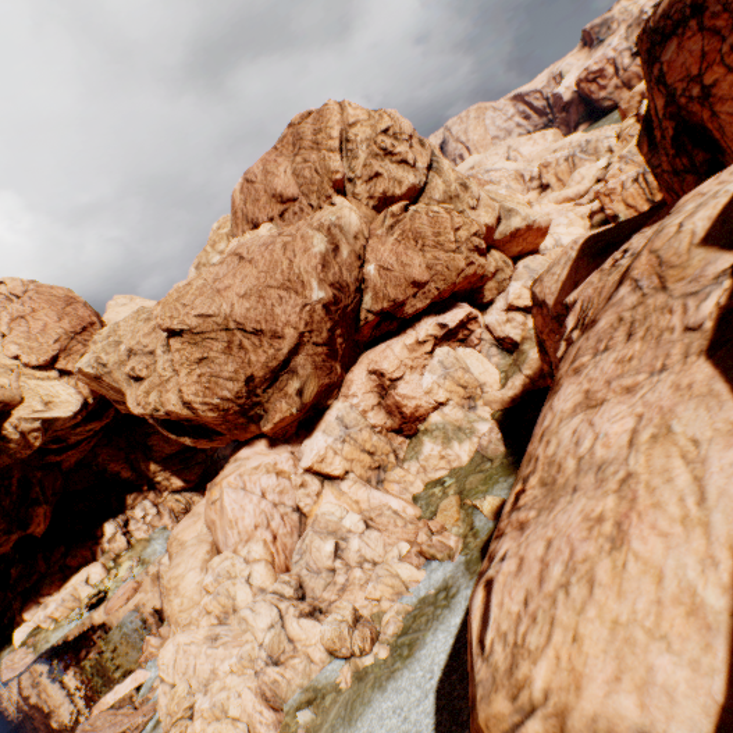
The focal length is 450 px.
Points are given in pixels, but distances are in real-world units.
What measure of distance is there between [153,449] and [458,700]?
192ft

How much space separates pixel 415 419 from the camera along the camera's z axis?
136 ft

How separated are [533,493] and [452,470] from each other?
31596 mm

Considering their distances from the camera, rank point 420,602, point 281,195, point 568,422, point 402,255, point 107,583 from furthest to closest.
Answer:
point 107,583
point 281,195
point 402,255
point 420,602
point 568,422

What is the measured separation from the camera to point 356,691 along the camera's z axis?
2386cm

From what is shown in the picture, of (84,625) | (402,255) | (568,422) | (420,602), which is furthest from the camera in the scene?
(84,625)

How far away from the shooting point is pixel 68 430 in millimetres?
52551

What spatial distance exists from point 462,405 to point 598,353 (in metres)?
33.9

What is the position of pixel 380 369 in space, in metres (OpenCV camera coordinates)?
(1.24, 0.12, 41.07)

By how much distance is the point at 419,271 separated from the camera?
41.6 m

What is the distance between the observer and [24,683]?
144 feet

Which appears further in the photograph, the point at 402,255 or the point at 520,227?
the point at 520,227

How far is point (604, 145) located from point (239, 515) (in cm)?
7903

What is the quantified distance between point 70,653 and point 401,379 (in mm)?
43222

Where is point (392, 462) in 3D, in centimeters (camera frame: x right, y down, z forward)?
(233, 850, 4070)

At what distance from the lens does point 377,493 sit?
3777cm

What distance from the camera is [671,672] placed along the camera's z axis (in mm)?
5346

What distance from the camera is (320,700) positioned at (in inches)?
964

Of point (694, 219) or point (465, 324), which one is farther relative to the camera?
point (465, 324)

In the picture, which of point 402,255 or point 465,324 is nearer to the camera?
point 402,255

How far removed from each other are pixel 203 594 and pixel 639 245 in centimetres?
3128

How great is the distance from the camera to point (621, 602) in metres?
6.11

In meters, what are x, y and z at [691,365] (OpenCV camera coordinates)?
(5.18, -0.05, 7.30)
